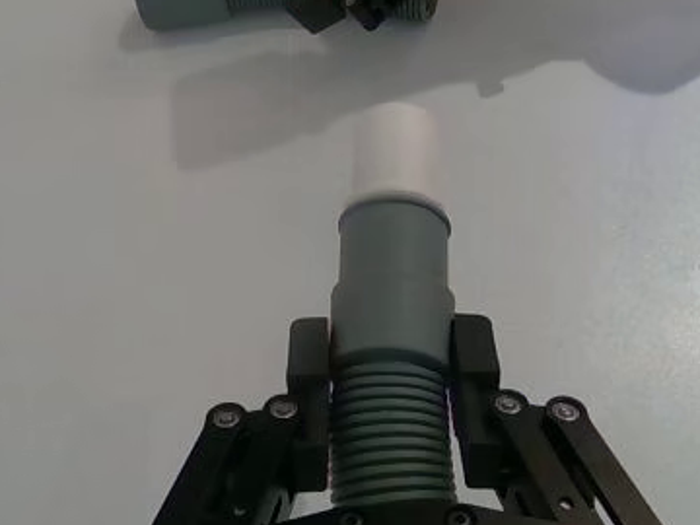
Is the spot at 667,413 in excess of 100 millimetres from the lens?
yes
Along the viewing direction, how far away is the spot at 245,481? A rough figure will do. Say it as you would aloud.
one hundred thirty-six millimetres
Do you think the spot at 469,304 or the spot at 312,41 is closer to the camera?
the spot at 469,304
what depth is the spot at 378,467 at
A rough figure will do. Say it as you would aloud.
one hundred forty-nine millimetres
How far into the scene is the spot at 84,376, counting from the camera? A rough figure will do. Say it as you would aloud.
two hundred sixty millimetres
